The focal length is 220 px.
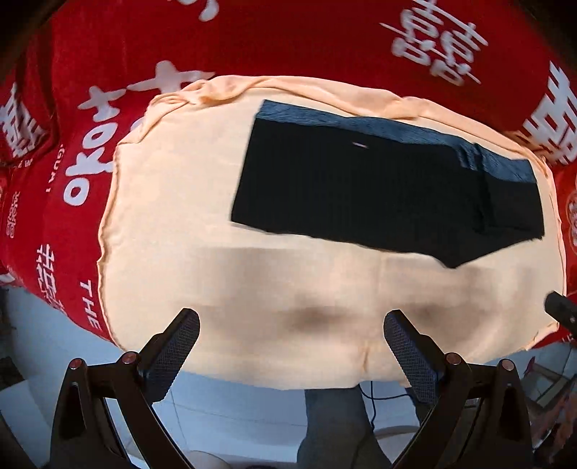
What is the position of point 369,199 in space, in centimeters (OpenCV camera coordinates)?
(9.9, -5.6, 25.6)

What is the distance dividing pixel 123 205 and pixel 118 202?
0.013 metres

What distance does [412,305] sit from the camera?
0.899 ft

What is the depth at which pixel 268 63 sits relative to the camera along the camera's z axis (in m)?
0.267

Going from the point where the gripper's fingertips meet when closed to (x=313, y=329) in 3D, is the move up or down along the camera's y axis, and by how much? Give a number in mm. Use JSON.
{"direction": "down", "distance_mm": 72}

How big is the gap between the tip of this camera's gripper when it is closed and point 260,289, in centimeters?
14.0

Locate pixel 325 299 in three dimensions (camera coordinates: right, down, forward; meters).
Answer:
(0.046, 0.069, 0.268)

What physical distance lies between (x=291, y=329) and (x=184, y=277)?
0.503ft

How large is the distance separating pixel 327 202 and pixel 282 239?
2.74 inches

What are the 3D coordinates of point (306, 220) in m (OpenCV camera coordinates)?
(0.020, -0.028, 0.252)

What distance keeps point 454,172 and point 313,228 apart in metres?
0.256

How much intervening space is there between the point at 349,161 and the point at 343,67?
182 mm

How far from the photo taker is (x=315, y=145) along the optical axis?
25.7cm

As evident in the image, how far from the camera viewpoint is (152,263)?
262mm

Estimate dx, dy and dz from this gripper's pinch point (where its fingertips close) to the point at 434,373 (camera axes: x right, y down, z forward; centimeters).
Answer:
(5.0, 0.9, -7.7)

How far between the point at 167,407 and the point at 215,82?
4.317 ft

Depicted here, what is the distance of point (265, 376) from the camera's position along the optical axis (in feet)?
0.895

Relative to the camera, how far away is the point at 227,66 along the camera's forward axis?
267mm

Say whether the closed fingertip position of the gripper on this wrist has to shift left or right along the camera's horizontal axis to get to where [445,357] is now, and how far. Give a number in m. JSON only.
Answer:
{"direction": "right", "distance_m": 0.059}

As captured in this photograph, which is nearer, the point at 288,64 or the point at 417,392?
the point at 417,392

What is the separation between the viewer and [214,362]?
0.888ft

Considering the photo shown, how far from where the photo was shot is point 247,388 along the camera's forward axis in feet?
2.558

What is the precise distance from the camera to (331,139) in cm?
26.0

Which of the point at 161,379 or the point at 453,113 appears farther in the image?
the point at 453,113

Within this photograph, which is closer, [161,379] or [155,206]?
[161,379]
